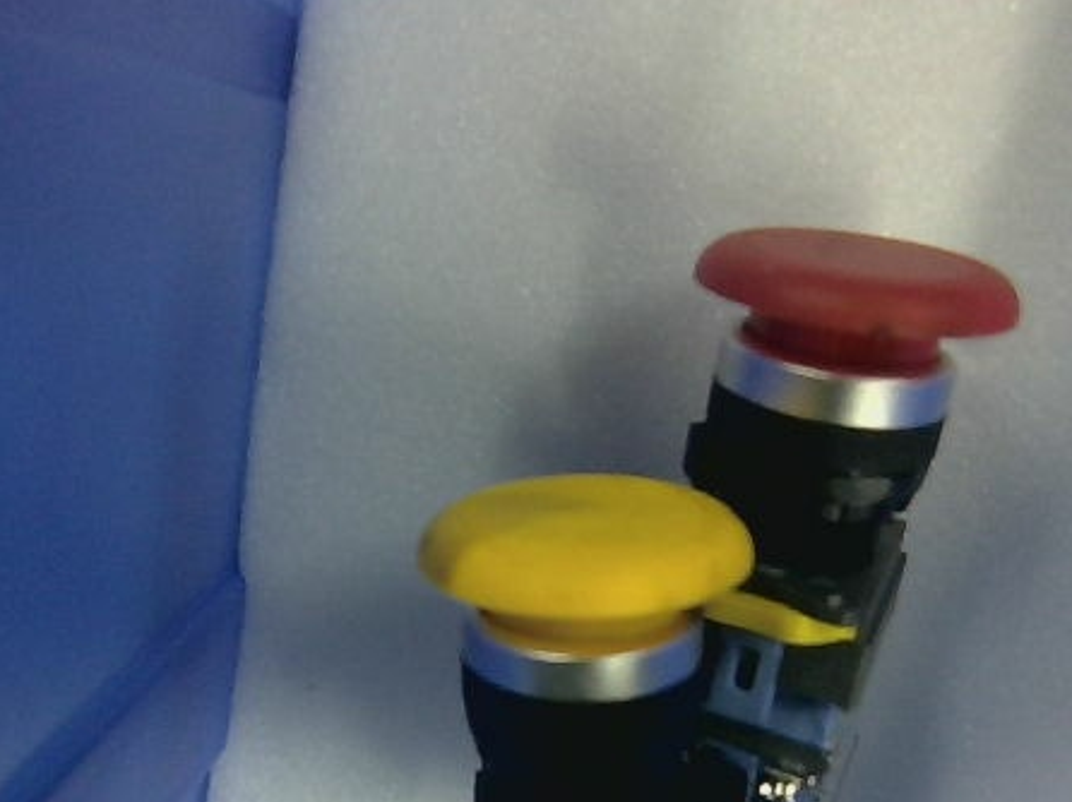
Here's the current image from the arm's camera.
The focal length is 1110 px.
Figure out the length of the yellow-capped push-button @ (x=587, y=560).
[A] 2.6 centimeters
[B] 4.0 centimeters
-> B
